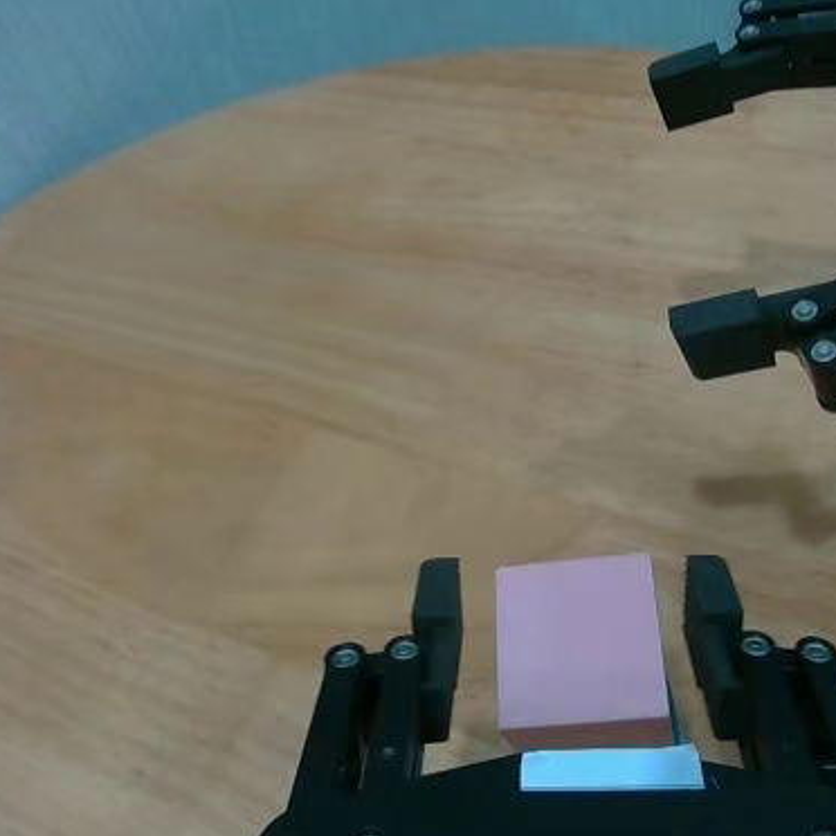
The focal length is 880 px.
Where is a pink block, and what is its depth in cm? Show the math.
Location: (580, 643)
Endpoints: (496, 656), (660, 649)
Apparent size = sqrt((660 - 496)^2 + (656 - 649)^2) = 164 px
Physical size: about 2.8 cm
Distance = focal length * physical size / apparent size = 880 * 2.8 / 164 = 15.0 cm
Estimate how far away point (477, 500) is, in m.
0.283
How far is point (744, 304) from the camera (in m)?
0.175
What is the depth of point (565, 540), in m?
0.270
